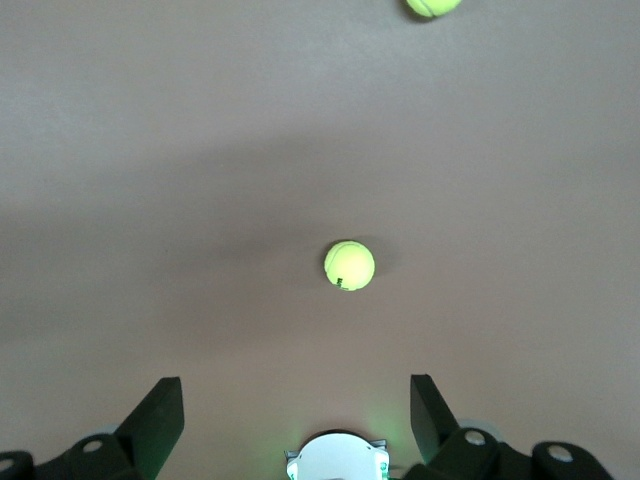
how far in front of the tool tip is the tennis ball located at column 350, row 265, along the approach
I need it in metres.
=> ~0.339 m
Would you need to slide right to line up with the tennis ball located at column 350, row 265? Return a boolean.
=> true
